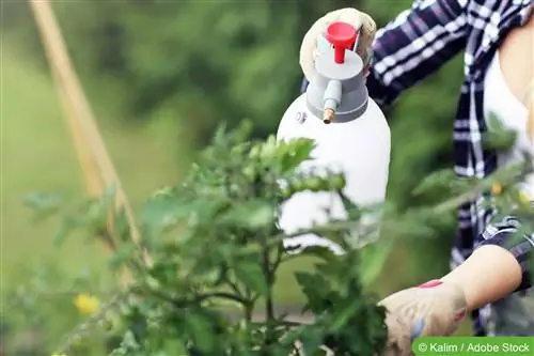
(1) Longest side of the white pressure sprayer at (336, 138) — how long? Measure in m. Digits only.
Solution: 0.28
(2) What's the actual width across the red sprayer cap at (341, 39)? Measure in m. Digits only.
Solution: 0.04
(3) I'm about to grab the beige glove at (322, 27). How wide is it? Measure in m. Digits only.
Solution: 0.11
